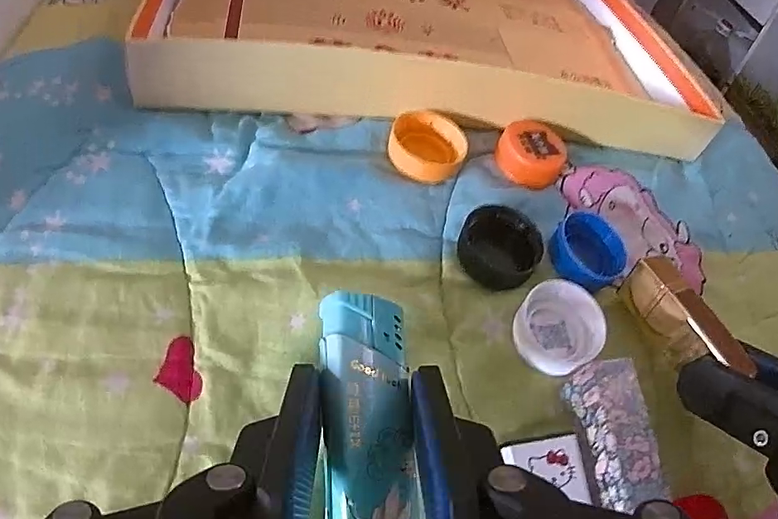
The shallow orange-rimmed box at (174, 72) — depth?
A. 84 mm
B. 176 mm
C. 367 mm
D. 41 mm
B.
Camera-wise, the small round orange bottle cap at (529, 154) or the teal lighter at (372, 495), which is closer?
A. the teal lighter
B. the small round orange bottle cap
A.
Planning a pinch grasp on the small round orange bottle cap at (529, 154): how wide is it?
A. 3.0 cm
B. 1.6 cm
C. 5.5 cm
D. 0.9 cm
A.
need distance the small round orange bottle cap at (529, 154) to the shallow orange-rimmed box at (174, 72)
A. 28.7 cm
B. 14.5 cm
B.
